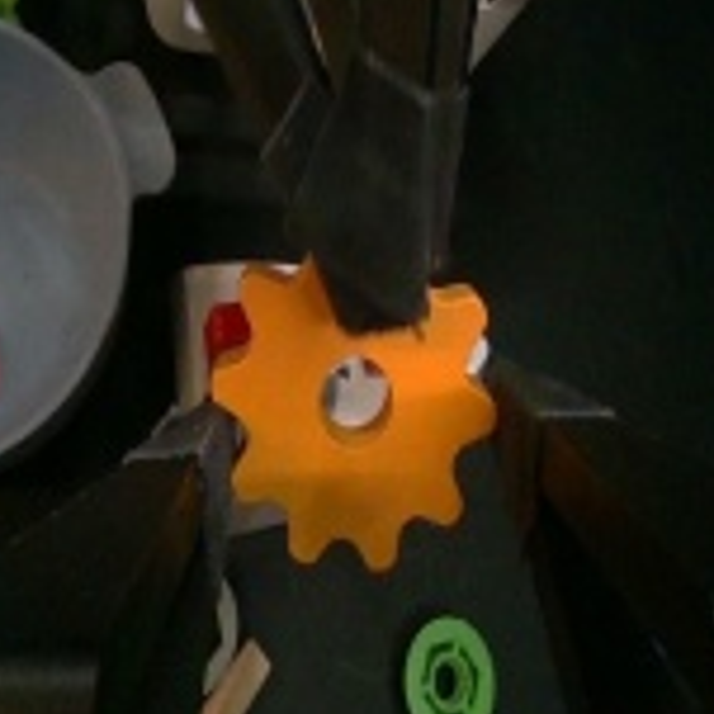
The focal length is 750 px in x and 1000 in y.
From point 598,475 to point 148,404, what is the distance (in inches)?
9.95

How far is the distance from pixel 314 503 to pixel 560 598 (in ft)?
0.142

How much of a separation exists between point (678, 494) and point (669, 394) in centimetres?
31.8

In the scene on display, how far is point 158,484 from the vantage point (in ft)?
0.339

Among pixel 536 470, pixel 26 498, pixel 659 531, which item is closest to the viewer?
pixel 659 531

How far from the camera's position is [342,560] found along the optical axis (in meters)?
0.322

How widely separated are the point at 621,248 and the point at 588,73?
0.288 feet

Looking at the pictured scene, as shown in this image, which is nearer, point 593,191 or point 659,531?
point 659,531

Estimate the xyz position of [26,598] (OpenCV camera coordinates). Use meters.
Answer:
(-0.036, 0.020, 0.079)

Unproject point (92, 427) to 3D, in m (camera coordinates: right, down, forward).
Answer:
(-0.113, 0.023, 0.313)

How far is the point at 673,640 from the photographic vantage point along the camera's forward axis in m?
0.084

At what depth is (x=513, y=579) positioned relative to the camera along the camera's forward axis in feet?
1.104

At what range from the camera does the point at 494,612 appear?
33.0 cm

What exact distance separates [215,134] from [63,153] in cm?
8.4

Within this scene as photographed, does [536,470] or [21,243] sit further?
[21,243]

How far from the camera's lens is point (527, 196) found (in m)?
0.404

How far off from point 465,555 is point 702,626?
0.857 ft

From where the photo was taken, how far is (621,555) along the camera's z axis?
0.309 ft

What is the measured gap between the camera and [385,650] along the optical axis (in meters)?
0.315

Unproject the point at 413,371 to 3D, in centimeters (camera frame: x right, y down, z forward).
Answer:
(1.0, 0.2, 13.3)

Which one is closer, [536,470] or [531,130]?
[536,470]

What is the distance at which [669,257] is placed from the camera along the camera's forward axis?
415mm

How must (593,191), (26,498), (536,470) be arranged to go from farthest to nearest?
(593,191) > (26,498) > (536,470)
